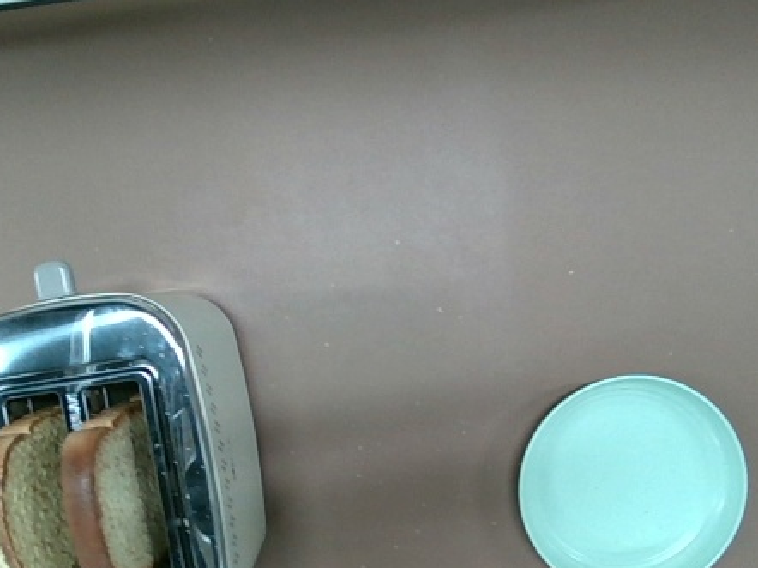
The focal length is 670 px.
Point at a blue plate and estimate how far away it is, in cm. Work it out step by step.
Pixel: (635, 465)
Edges: (520, 487), (746, 487)
Span in the image = 746 - 520 = 226 px
True span ≈ 19.7 cm
Distance from the camera = focal length · true span / span in the image = 670 · 19.7 / 226 = 58.4 cm
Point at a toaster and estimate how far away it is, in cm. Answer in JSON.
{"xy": [78, 352], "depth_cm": 41.3}
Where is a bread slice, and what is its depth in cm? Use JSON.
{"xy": [18, 464], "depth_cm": 39.4}
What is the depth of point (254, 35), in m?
0.583
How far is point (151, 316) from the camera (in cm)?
41.3
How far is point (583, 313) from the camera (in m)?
0.591
